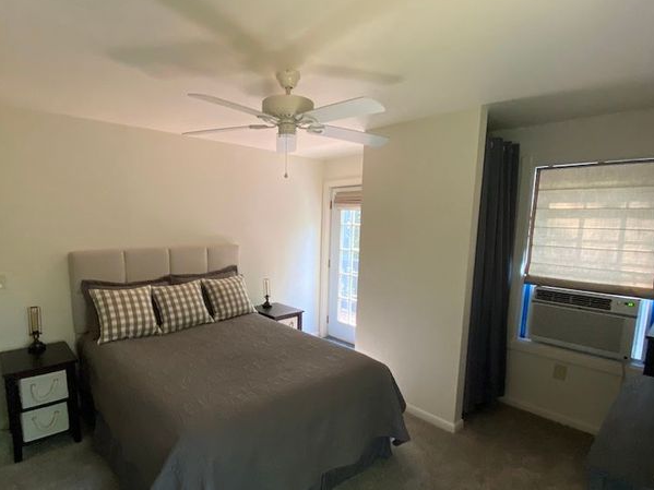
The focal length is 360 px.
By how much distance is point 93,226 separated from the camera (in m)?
2.81

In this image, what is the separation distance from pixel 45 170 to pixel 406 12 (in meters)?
2.67

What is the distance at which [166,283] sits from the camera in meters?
3.05

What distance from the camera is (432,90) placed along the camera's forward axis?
225cm

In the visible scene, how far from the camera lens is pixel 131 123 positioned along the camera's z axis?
292cm

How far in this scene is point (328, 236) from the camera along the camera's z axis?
15.4 feet

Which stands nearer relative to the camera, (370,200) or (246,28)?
(246,28)

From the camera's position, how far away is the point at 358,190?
4.34m

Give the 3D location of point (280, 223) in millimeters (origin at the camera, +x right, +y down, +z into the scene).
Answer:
(-568, -238, 4200)

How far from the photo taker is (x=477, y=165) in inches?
102

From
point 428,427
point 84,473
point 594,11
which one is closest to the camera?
point 594,11

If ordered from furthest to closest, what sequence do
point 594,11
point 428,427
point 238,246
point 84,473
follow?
1. point 238,246
2. point 428,427
3. point 84,473
4. point 594,11

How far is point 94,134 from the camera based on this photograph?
2.79m

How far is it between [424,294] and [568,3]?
1.91 meters

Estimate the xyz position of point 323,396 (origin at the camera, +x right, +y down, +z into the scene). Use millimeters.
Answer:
(-26, 839, 1931)

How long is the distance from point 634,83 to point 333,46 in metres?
1.73

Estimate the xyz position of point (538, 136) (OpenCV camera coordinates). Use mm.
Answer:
(1647, -833, 3071)

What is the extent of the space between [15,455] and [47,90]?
2288 millimetres

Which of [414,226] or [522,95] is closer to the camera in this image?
[522,95]

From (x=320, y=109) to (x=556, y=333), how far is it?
8.45ft

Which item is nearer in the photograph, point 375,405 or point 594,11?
point 594,11

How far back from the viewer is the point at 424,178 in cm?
285

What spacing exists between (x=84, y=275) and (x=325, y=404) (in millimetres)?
2152
